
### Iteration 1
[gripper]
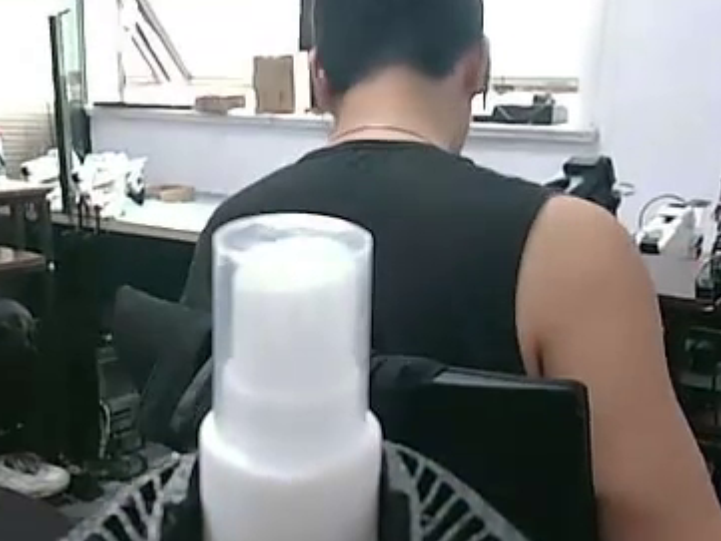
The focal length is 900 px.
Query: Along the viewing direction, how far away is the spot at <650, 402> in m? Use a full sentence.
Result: In this image, the depth of the spot at <650, 402> is roughly 0.65m.

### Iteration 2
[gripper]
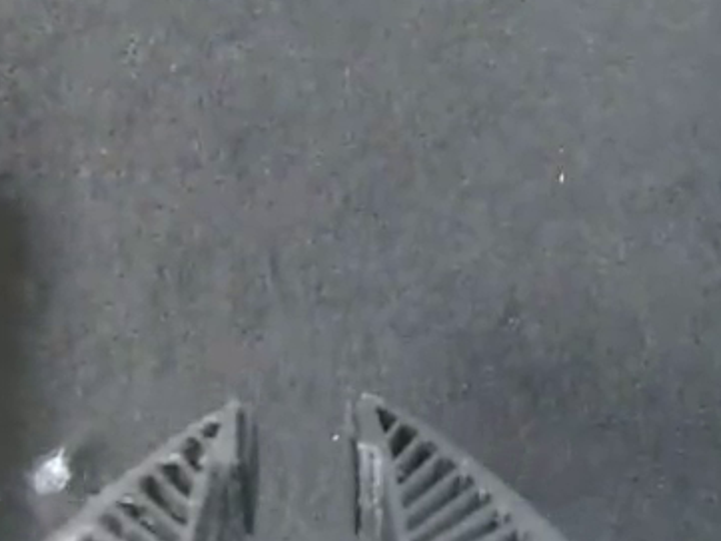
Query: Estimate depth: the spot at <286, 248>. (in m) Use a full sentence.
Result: The depth of the spot at <286, 248> is 0.20m.

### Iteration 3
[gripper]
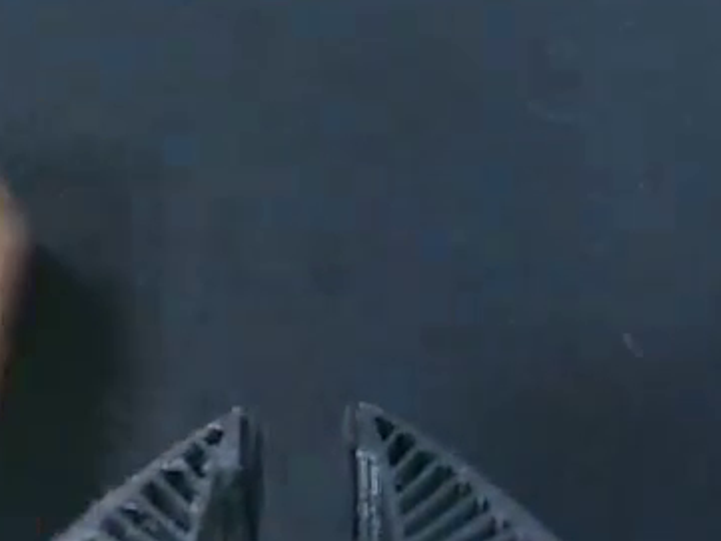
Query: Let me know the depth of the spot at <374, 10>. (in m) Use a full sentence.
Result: The picture puts the spot at <374, 10> at a depth of 0.24m.
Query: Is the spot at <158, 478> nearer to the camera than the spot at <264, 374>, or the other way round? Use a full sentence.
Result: For the spot at <264, 374> versus the spot at <158, 478>, closer to the camera is the spot at <158, 478>.

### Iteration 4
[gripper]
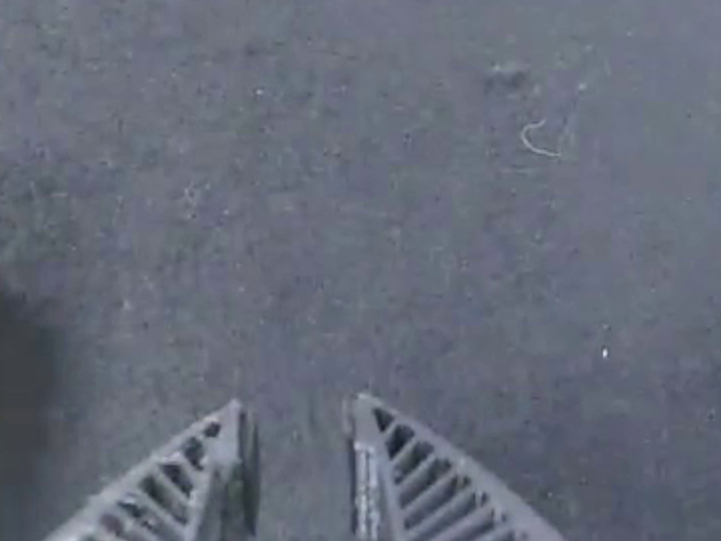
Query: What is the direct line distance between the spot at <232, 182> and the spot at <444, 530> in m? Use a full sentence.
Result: The spot at <232, 182> and the spot at <444, 530> are 0.13m apart.
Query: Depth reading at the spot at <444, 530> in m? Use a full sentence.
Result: The range from the camera to the spot at <444, 530> is 0.10m.

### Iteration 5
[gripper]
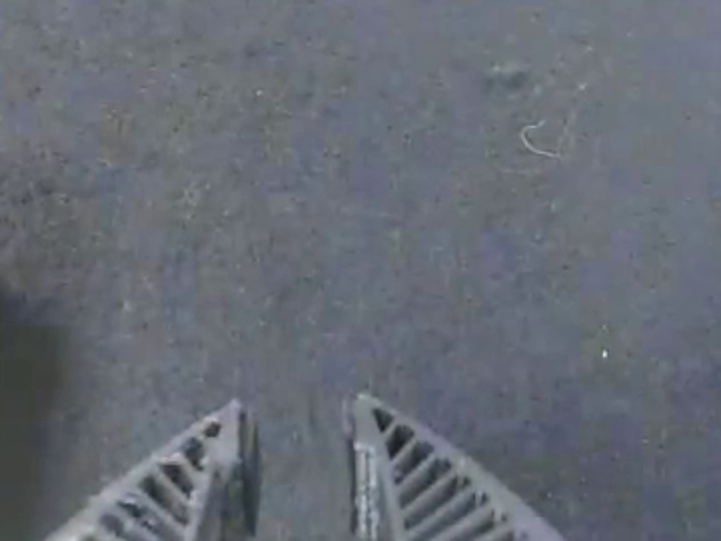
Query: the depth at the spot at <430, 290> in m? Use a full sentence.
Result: The estimated depth of the spot at <430, 290> from the camera is 0.20m.

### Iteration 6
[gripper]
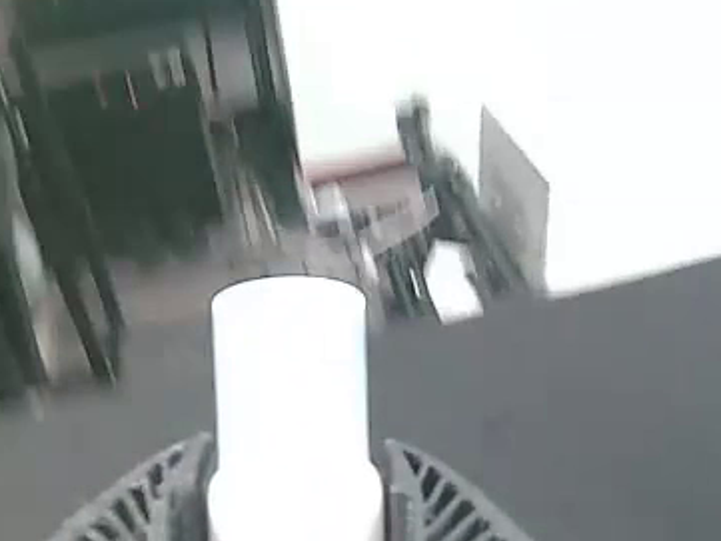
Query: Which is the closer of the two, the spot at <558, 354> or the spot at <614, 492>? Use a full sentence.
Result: Between the spot at <614, 492> and the spot at <558, 354>, the nearer to the camera turns out to be the spot at <614, 492>.
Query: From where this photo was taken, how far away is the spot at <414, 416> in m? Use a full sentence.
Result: From the viewpoint of this photo, the spot at <414, 416> is 0.49m away.
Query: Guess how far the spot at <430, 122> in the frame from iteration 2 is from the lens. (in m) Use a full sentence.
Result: The camera's distance to the spot at <430, 122> in the frame from iteration 2 comes out to 0.21m.
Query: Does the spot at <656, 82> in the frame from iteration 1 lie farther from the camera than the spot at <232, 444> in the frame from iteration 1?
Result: Yes
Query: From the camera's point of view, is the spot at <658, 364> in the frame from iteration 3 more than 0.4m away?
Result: No
